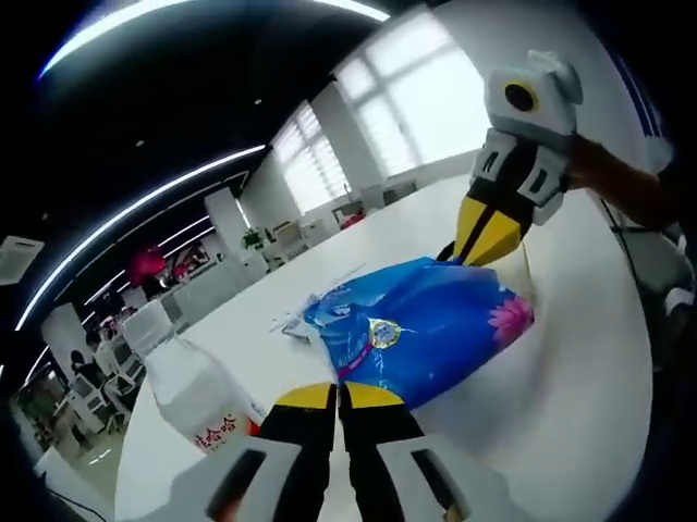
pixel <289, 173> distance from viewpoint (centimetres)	451.1
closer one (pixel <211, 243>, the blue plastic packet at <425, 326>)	blue plastic packet at <425, 326>
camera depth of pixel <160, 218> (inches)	160.7
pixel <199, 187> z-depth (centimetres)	436.8
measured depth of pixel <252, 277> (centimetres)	122.0
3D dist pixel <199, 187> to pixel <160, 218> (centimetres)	123.3
